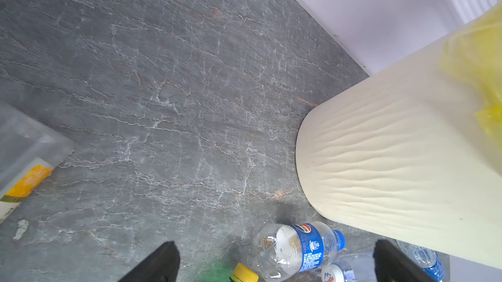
Q: If the yellow label located at column 39, row 171 and the yellow cap located at column 243, row 276 swapped places, would the yellow label located at column 39, row 171 end up closer to the camera than it is now?
A: No
Q: If the yellow label located at column 39, row 171 were knocked straight sideways toward the farther of the photo's left and right edges, which edge would it head for, right or left?
A: Right
Q: Working leftmost-first in the camera view, which should be grasped before the other, the yellow cap located at column 243, row 276 or the yellow label located at column 39, row 171?
A: The yellow label
